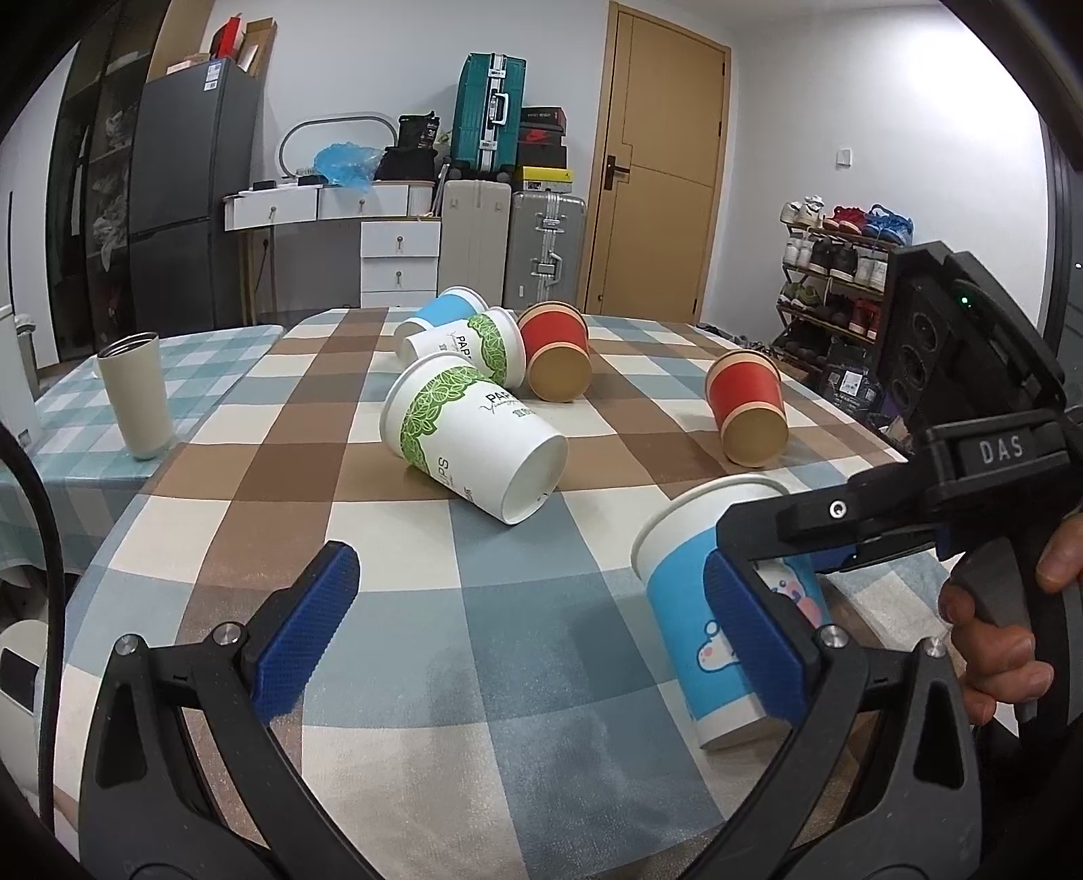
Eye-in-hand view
(1) Teleop here, how wide is the white-and-green cup near (449, 420) so I can set the jaws in mm?
Solution: 64 mm
(2) Based on this photo, what's the distance between the white-and-green cup near (449, 420) and the red cup near (554, 328) in mm?
Solution: 210 mm
(3) Longest visible extent of the white-and-green cup near (449, 420) in mm?
Solution: 112 mm
